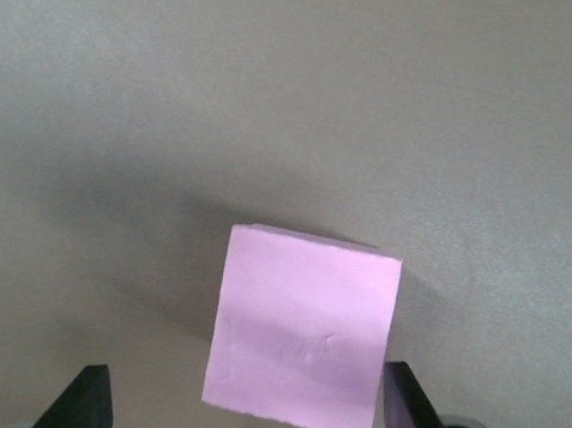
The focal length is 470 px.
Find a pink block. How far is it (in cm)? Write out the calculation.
Position in the image: (306, 300)
Endpoints: (217, 316), (384, 347)
Size in the image = √((384 - 217)² + (347 - 316)²) = 170 px
Physical size ≈ 5.8 cm
Depth = focal length × physical size / size in the image = 470 × 5.8 / 170 = 16.0 cm
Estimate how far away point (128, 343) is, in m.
0.220
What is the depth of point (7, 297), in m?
0.227
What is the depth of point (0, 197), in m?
0.230
